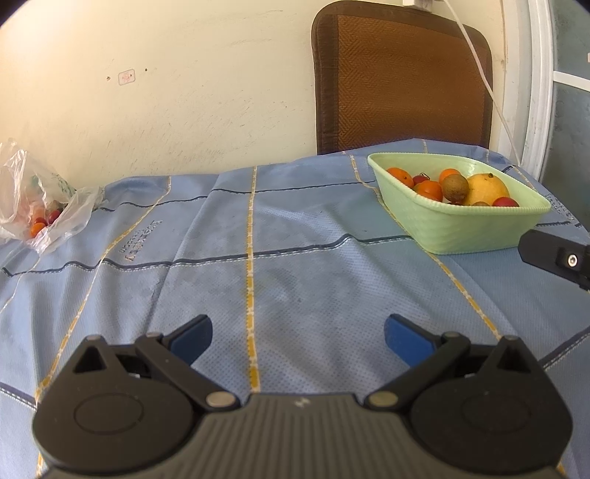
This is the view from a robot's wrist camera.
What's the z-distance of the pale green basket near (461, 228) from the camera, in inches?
7.5 in
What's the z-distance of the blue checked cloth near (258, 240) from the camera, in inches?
9.9 in
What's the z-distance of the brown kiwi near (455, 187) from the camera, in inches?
9.0 in
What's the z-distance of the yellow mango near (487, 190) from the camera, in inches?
8.6 in
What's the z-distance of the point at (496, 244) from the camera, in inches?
8.2 in
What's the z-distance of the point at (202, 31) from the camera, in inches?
12.1 in
